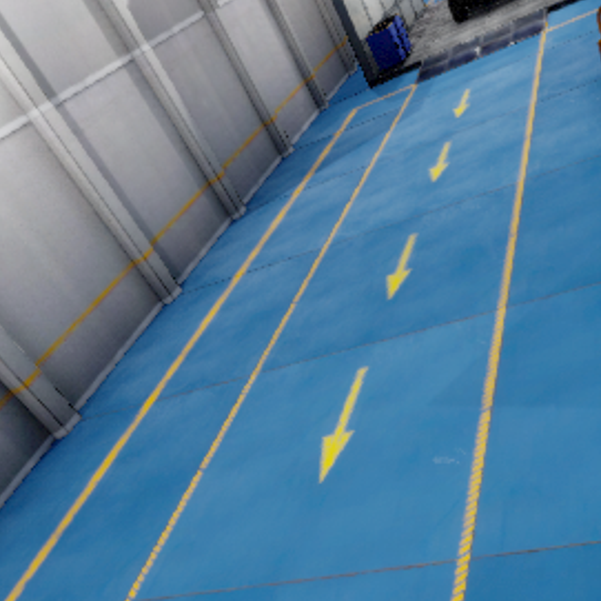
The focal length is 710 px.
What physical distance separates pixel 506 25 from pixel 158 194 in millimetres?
12196

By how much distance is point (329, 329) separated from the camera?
10884 millimetres

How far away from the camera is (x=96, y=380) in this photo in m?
13.5

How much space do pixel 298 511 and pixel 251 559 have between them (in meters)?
0.70

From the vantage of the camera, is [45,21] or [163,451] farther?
[45,21]

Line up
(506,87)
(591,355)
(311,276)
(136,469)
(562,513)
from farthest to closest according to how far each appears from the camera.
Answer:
1. (506,87)
2. (311,276)
3. (136,469)
4. (591,355)
5. (562,513)

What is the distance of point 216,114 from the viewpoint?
770 inches

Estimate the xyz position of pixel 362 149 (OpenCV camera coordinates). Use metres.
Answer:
(1.70, -3.66, 18.62)

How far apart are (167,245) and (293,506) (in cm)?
974

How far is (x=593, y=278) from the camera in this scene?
27.7 feet

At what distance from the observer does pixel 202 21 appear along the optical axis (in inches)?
800

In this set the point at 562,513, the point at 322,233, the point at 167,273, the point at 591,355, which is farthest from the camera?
the point at 167,273

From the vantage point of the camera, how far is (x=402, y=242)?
12336mm

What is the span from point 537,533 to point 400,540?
1354 mm

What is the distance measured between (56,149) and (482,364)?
377 inches

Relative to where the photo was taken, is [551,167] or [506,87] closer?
[551,167]

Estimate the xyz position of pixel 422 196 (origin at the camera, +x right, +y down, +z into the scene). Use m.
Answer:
(2.40, -1.91, 13.78)

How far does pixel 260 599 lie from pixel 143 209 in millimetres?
10854

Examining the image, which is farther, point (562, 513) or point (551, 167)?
point (551, 167)

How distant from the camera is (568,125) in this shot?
1323cm

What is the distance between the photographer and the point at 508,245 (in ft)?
33.9

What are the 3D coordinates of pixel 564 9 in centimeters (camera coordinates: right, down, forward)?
(777, -829, 2107)

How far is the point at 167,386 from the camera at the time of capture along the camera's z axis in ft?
39.4
